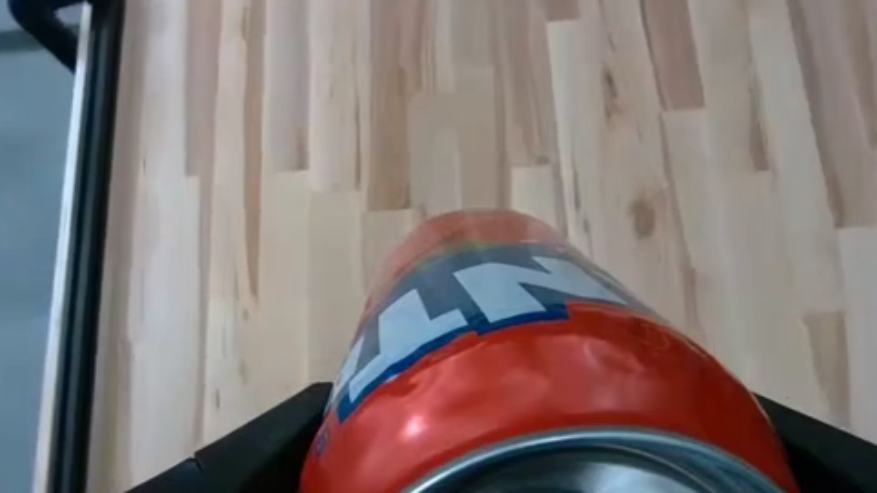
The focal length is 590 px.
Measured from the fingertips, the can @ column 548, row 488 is 0.052 metres away.
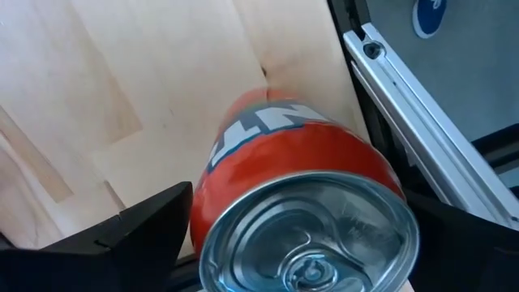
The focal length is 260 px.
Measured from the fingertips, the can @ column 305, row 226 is 0.041 metres away.
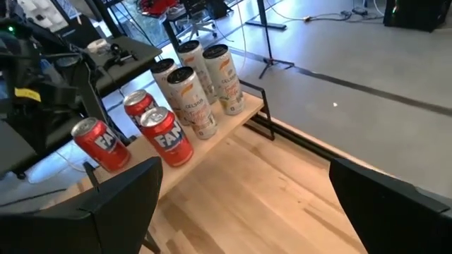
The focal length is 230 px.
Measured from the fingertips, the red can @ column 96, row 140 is 0.443 metres away.
